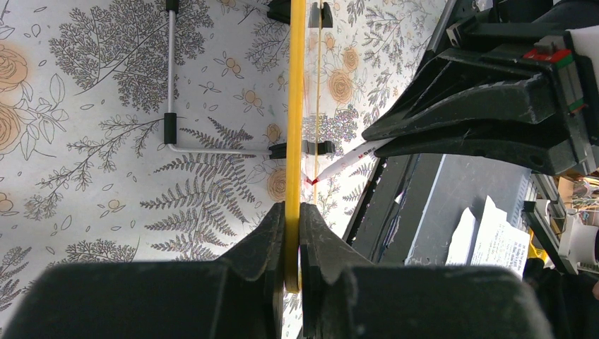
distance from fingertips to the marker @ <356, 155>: 11 cm
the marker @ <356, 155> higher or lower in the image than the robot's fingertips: higher
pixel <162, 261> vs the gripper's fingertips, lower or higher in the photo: lower
